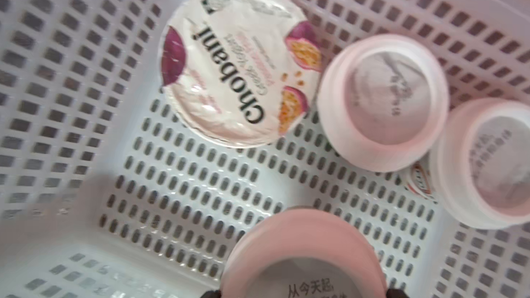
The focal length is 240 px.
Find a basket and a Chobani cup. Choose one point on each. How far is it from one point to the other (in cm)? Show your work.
Basket: at (108, 209), depth ≈ 19.4 cm
Chobani cup: at (240, 56), depth ≈ 14.9 cm
Offset in the image plane ≈ 15.1 cm
Depth offset = 19.4 − 14.9 = 4.5 cm
Total distance = √(offset in the image plane² + depth offset²) = √(15.1² + 4.5²) = 15.8 cm
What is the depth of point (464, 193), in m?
0.131
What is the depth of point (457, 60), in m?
0.150
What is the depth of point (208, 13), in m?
0.148
